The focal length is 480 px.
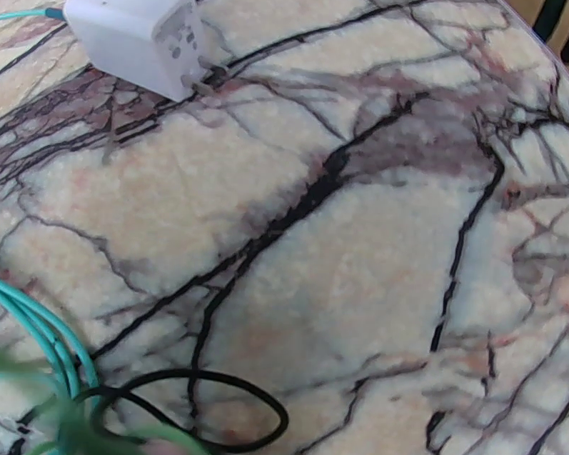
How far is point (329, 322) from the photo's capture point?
16.8 cm

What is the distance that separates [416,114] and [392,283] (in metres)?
0.077

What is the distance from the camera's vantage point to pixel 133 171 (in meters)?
0.192

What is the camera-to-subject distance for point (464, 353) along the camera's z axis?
162mm

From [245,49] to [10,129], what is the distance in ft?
0.398

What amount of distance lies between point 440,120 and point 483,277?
71mm

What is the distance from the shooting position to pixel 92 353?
0.537 feet

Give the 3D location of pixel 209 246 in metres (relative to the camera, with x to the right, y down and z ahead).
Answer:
(-0.028, 0.007, 0.179)

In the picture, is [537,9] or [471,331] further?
[537,9]

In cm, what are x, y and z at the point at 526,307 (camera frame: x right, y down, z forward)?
(9.7, 2.8, 16.8)

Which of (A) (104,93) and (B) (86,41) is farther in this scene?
(A) (104,93)

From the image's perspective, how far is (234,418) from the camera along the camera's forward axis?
0.509 feet

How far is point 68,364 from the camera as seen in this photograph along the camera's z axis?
0.525 feet

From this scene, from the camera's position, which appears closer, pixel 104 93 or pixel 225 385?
pixel 225 385

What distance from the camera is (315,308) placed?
16.9cm

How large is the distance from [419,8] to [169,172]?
0.159 m

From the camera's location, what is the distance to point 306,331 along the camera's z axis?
0.166 meters
